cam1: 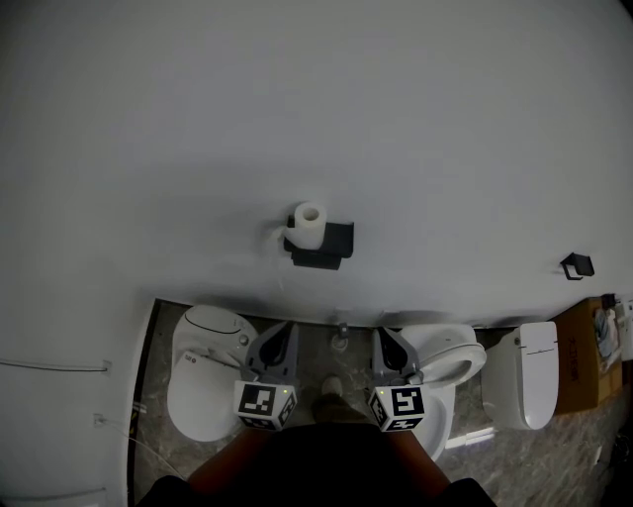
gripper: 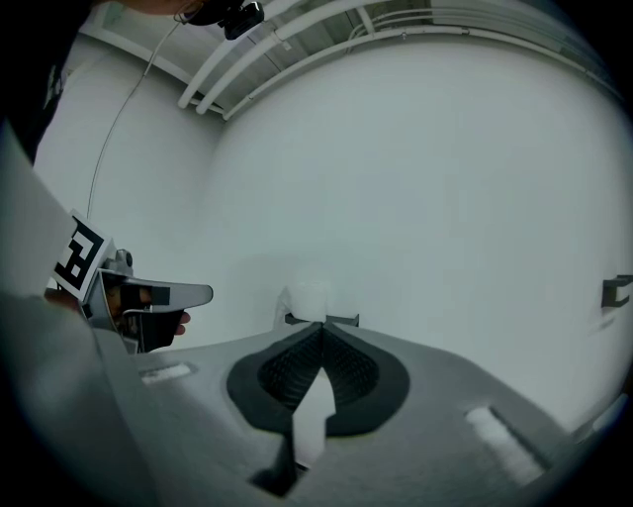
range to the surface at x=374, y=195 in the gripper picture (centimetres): 39.1
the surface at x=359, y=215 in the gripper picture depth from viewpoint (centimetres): 40.6
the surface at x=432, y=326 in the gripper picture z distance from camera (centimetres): 28.6
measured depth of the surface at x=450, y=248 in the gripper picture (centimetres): 29.0
